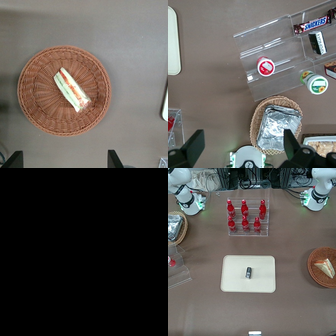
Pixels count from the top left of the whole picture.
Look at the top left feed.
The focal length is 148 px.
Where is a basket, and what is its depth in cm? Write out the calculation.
Position in the image: (40, 95)
Endpoints: (17, 91), (110, 91)
Size in the image = 110 - 17 = 93 px
Actual size ≈ 29.0 cm
Depth = focal length * actual size / size in the image = 148 * 29.0 / 93 = 46.2 cm
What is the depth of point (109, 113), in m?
0.549
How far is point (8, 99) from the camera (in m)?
0.508
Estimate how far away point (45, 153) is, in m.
0.566
